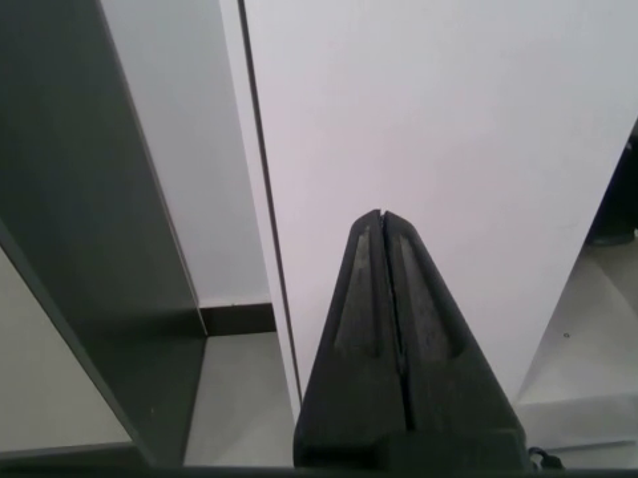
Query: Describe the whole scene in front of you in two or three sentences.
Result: A large, smooth white panel fills much of the view, with a narrow dark gap along its left edge and another white surface beyond that. On the left stands a dark grey upright panel, and the floor is pale grey with a dark strip at the base of the white surface. My black gripper reaches up from the bottom of the view, and something dark is partly visible at the right edge.
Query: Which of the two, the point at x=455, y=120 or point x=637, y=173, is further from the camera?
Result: Point x=637, y=173
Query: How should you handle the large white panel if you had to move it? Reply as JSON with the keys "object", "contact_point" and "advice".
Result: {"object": "large white panel", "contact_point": "an exposed side edge", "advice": "The flat face shows no handle to grip, so approach a side edge slowly, check whether the panel is free to move, and use gentle force to avoid scratching it."}
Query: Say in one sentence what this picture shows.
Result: A dark gripper with its jaws together points towards a large plain white panel, with a dark grey panel to the left and a pale floor below.
